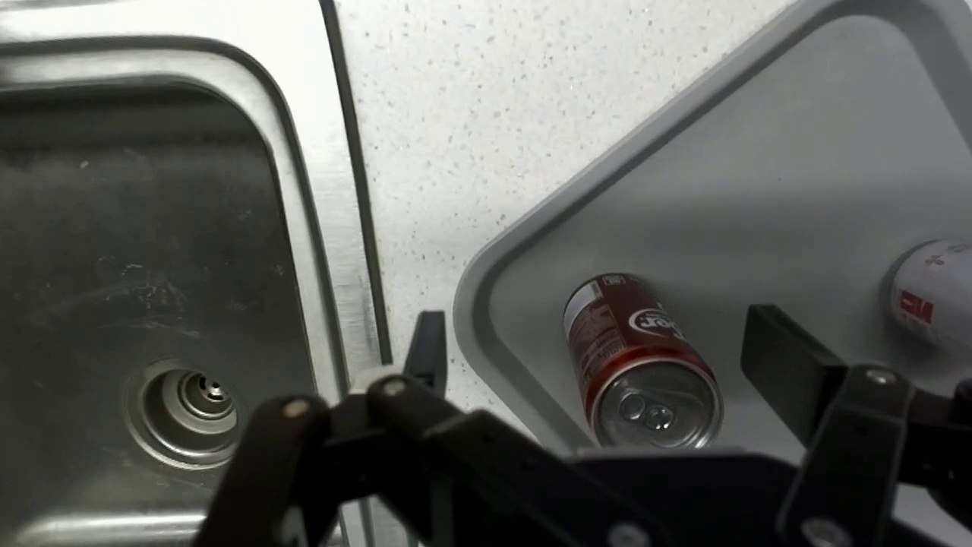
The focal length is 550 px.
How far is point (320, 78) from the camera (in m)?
0.288
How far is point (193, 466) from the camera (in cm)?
53.5
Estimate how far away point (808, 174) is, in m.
0.302
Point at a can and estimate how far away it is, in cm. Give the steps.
Position in the image: (929, 295)
Opposite edges: (930, 241), (930, 342)
Apparent size = 342 - 241 = 101 px
Real size ~ 5.5 cm
Distance from the camera = focal length * real size / apparent size = 550 * 5.5 / 101 = 30.0 cm
